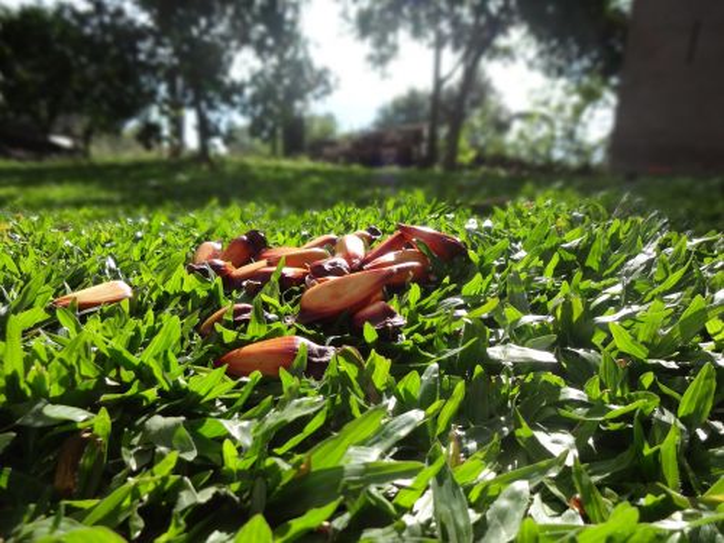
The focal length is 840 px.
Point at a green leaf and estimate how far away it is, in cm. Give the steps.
Pixel: (346, 439)
Opposite edges: (312, 465), (384, 411)
Apparent span = √((384 - 312)² + (465 - 411)²) = 90 px
Physical span ≈ 3.7 cm
Distance from the camera = focal length × physical span / apparent span = 840 × 3.7 / 90 = 34.5 cm
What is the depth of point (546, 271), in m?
0.37
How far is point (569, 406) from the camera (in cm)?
35.2
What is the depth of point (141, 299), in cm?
36.4
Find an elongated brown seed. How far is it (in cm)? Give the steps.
Pixel: (272, 356)
Opposite edges: (216, 364), (333, 349)
Apparent span = √((333 - 216)² + (364 - 349)²) = 118 px
Physical span ≈ 4.9 cm
Distance from the camera = focal length × physical span / apparent span = 840 × 4.9 / 118 = 34.9 cm
